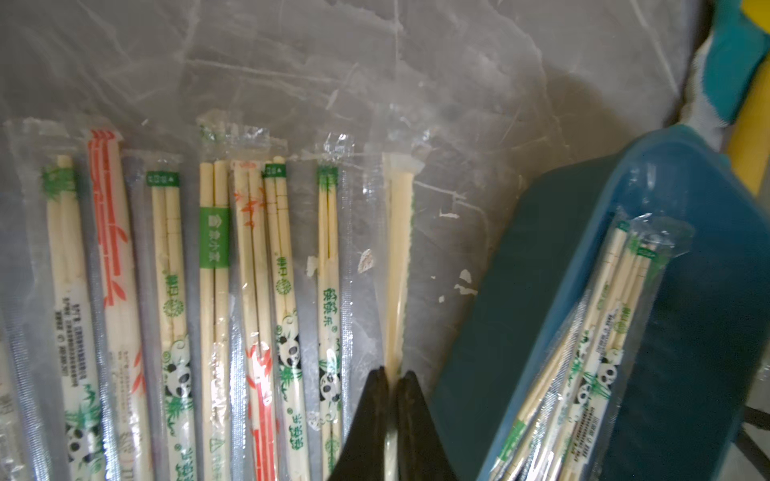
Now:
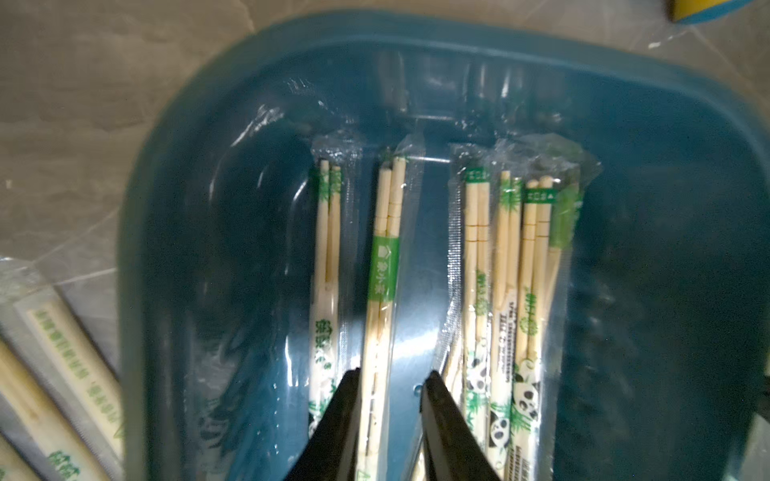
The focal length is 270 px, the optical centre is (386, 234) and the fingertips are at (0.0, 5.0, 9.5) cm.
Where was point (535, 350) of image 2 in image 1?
[620, 344]
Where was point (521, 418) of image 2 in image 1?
[600, 387]
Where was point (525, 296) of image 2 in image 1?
[622, 309]
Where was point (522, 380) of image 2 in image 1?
[607, 362]
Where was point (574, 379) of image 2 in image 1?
[639, 381]
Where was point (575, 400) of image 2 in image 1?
[636, 395]
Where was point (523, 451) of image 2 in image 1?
[596, 411]
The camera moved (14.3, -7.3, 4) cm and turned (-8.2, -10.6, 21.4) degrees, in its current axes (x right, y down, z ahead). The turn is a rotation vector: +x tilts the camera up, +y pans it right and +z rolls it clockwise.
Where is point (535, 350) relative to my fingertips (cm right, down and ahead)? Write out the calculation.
Match in image 1: (620, 344)
Lens distortion: small
Corrected for the turn = (620, 344) rotated by (8.2, 10.6, -21.4) degrees = (740, 202)
Parallax in x = 740 - 535 = 205 px
Pixels from centre = 740 - 386 = 354 px
Depth = (focal length × move right - pixels from centre × move ahead) / parallax = (270 × 14.3 - 354 × 4) / 205 = (3861 - 1416) / 205 = 2445 / 205 = 11.9 cm
Right of the camera ≈ 6.6 cm
Down from the camera ≈ 4.8 cm
Offset = (right, down, depth) - fingertips = (6.6, 4.8, 11.9) - (0.0, 5.0, 9.5) = (6.6, -0.2, 2.4) cm
Between the fingers? no
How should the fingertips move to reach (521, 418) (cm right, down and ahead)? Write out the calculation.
Match in image 1: (600, 387)
Lens distortion: small
Corrected for the turn = (600, 387) rotated by (8.2, 10.6, -21.4) degrees = (724, 257)
Parallax in x = 724 - 521 = 203 px
Pixels from centre = 724 - 386 = 338 px
Depth = (focal length × move right - pixels from centre × move ahead) / parallax = (270 × 14.3 - 338 × 4) / 203 = (3861 - 1352) / 203 = 2509 / 203 = 12.4 cm
Right of the camera ≈ 6.2 cm
Down from the camera ≈ 7.9 cm
Offset = (right, down, depth) - fingertips = (6.2, 7.9, 12.4) - (0.0, 5.0, 9.5) = (6.2, 2.9, 2.9) cm
Between the fingers? no
